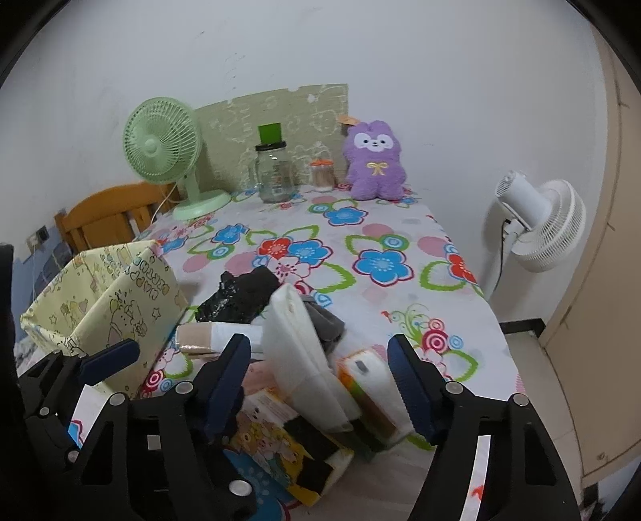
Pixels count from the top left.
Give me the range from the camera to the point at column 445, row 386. 7.1 cm
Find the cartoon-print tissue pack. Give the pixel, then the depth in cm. column 276, row 441, 11.9 cm
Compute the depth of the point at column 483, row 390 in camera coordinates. 16.2 cm
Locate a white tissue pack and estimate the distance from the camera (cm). column 308, row 352, 12.5 cm
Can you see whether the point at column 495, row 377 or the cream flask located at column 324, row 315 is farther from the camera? Cream flask not found
